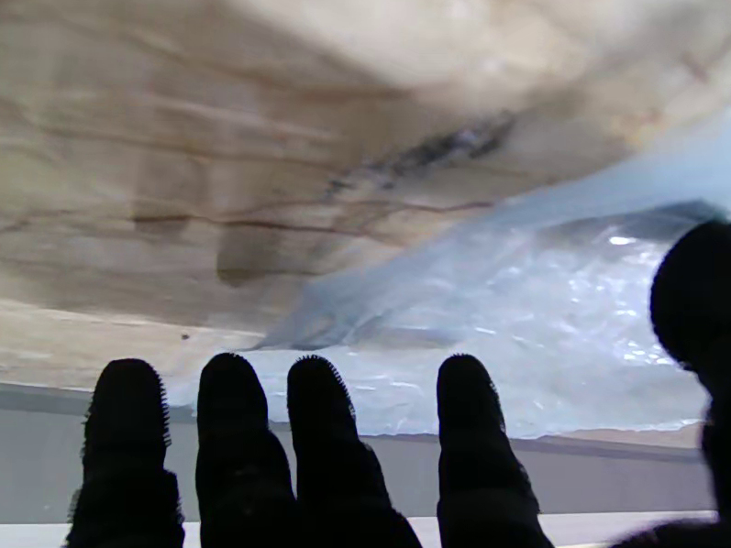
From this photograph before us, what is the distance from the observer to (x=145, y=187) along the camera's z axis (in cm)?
9.0

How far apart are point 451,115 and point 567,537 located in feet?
1.987

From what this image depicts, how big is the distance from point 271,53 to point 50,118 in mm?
36

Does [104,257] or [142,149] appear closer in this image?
[142,149]

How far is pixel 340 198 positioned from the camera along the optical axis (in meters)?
0.087

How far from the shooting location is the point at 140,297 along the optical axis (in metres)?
0.146

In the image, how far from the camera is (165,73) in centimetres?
6.4

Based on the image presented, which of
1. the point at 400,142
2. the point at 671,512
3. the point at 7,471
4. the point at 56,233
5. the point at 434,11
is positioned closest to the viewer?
the point at 434,11

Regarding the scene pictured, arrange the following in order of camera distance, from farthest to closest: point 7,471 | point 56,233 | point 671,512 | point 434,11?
point 671,512
point 7,471
point 56,233
point 434,11

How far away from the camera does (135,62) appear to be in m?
0.062

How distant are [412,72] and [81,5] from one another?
0.125ft

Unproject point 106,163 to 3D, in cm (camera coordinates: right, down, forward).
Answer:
(-4.3, -1.8, 8.3)

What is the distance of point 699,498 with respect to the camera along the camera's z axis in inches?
28.71

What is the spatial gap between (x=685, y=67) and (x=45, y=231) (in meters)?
0.118

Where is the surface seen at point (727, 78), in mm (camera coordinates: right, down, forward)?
(46, -25, 65)

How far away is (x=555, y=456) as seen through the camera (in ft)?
1.937

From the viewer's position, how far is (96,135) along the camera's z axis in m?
0.076

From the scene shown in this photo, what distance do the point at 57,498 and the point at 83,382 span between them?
73 mm

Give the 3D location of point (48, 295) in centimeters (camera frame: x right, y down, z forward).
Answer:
(-9.6, 0.7, 14.9)

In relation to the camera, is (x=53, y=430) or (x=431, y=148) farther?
(x=53, y=430)

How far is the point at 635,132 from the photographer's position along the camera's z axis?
0.066m

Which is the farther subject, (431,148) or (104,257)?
(104,257)
